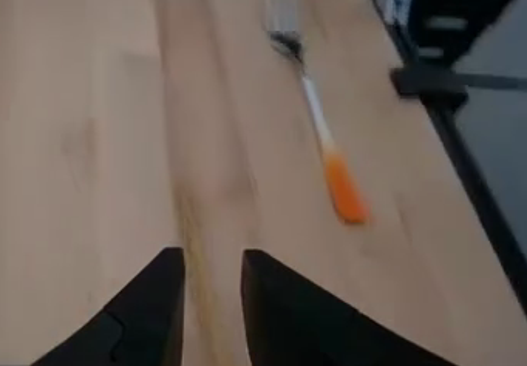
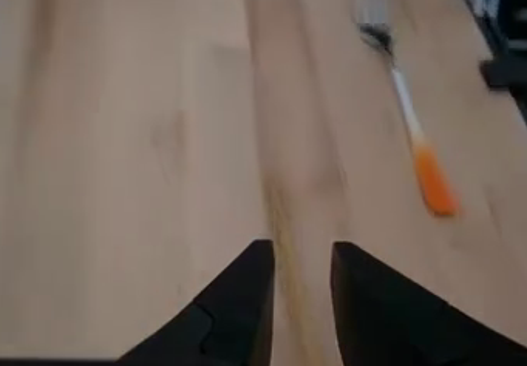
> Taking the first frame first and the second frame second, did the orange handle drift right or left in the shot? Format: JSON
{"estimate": "right"}
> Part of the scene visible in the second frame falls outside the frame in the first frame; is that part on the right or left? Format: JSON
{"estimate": "left"}
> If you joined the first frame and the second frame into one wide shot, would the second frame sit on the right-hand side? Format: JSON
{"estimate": "no"}
